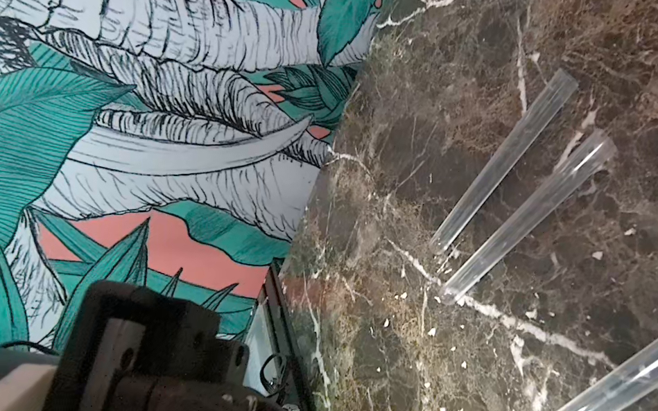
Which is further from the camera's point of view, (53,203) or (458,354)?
(53,203)

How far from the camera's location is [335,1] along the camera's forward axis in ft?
2.15

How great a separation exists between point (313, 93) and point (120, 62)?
0.22 meters

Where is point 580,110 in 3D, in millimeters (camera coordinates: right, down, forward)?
(149, -53, 253)

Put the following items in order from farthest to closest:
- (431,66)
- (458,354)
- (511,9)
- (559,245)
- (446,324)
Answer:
(431,66) > (511,9) > (446,324) > (458,354) > (559,245)

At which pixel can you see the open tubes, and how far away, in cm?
(507, 155), 29.9 cm

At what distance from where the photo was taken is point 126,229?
0.70 meters

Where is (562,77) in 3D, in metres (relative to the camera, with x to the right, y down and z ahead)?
(0.143, -0.074, 0.266)

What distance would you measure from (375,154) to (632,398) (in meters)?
0.37

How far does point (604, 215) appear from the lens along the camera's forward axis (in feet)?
0.71

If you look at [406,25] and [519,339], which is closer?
[519,339]

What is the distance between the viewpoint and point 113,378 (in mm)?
148

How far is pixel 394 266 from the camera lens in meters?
0.41

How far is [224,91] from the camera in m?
0.67

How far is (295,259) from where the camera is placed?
66.2 cm

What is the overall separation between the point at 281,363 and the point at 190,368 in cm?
41.7

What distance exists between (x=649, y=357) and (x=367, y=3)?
59.3 cm

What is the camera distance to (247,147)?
69.5cm
